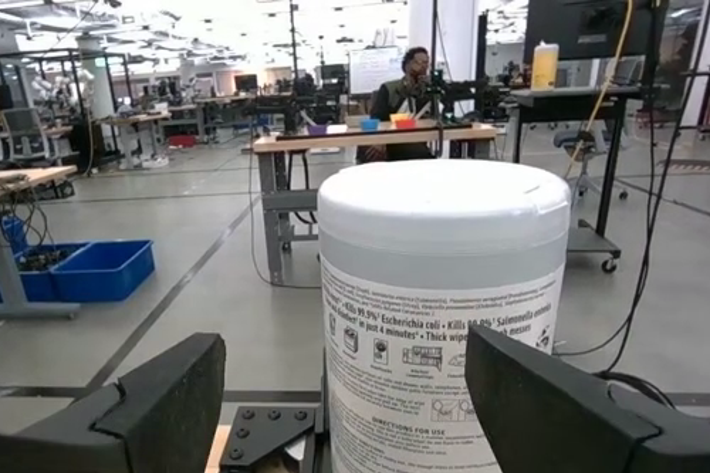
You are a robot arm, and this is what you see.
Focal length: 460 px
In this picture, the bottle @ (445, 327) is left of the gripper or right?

Right.

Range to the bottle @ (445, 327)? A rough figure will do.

Approx. 17 cm.

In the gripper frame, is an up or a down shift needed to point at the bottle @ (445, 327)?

Down.

